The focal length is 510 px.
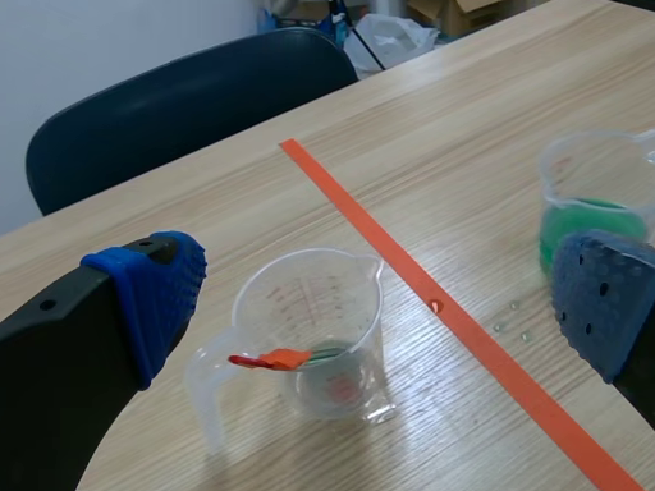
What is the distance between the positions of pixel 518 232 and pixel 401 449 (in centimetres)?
21.5

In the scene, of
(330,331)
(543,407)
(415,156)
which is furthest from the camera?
(415,156)

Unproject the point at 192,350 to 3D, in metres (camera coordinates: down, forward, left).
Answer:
(0.084, 0.406, 0.108)

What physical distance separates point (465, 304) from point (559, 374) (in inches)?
3.28

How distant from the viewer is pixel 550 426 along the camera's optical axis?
1.015 ft

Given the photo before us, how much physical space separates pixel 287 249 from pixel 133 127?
11.77 inches

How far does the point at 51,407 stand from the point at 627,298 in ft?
0.333

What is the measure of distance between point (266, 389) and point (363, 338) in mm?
118

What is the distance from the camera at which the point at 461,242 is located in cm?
43.4

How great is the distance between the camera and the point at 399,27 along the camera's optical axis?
2254 millimetres

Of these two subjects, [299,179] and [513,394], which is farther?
[299,179]

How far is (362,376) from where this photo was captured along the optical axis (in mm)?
310

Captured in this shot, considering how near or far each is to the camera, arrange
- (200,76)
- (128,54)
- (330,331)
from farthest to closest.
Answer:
(128,54) → (200,76) → (330,331)

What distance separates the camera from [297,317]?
368mm

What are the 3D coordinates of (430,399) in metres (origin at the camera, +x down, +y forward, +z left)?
(0.104, 0.338, -0.069)

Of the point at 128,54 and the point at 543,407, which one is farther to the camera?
the point at 128,54

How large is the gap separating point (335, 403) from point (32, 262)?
0.383m

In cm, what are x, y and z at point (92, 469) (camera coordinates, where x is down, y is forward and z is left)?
(15.4, 34.9, 16.1)

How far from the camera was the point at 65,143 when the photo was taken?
0.597 m

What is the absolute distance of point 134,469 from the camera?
0.343m

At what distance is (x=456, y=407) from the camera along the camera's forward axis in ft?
1.085

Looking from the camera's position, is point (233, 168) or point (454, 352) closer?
point (454, 352)

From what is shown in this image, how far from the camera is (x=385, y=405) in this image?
34.1cm
